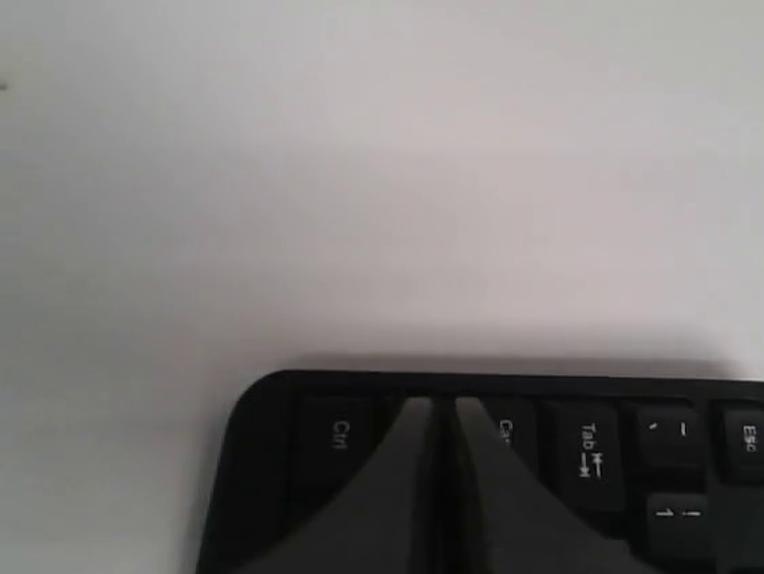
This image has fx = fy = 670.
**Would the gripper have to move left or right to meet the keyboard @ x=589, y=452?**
right

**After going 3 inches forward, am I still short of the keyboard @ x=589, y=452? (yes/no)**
no

